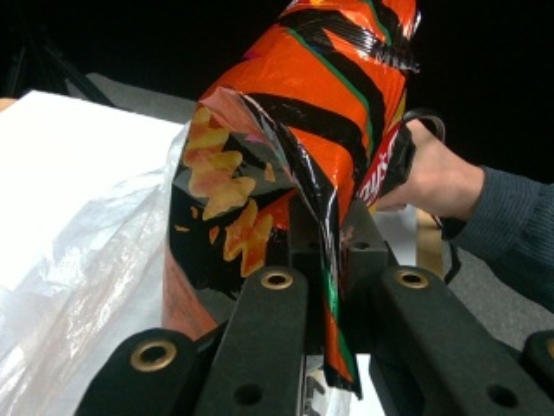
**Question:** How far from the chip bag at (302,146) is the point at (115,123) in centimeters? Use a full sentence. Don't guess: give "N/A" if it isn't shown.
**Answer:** The point at (115,123) and the chip bag at (302,146) are 43.4 cm apart.

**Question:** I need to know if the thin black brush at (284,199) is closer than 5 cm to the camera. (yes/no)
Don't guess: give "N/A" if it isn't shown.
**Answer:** N/A

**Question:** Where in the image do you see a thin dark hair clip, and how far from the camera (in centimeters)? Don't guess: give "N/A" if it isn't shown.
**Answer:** N/A

